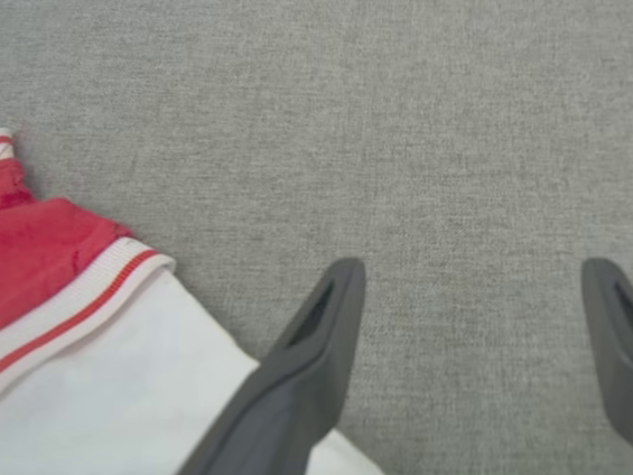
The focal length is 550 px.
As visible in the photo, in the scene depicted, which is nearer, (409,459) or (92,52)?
(409,459)

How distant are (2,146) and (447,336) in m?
0.157

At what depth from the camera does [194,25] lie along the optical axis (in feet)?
0.764

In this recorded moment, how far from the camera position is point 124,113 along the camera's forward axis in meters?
0.216

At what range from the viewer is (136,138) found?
0.685 ft

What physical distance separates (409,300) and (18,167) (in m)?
0.133

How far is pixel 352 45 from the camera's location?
0.212m

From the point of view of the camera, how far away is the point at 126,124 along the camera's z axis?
0.698ft

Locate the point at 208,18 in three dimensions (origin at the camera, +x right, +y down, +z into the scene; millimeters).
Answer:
(-40, -86, 233)

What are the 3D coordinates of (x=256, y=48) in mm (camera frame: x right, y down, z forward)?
(-21, -71, 220)

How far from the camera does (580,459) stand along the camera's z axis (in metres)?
0.133

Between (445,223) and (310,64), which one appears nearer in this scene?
(445,223)

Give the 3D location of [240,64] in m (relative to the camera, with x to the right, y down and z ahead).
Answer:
(-0.027, -0.064, 0.217)

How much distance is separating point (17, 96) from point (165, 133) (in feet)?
0.204

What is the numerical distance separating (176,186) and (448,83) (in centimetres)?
9.8

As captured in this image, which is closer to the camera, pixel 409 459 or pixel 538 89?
pixel 409 459

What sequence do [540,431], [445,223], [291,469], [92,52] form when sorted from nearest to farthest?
[291,469] → [540,431] → [445,223] → [92,52]

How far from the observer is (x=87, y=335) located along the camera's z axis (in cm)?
16.0

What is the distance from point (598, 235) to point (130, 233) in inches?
5.64

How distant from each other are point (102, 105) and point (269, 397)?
0.168 metres

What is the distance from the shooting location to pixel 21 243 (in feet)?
0.597

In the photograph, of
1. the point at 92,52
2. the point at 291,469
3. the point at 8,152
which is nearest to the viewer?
the point at 291,469

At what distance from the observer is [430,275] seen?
0.164 m
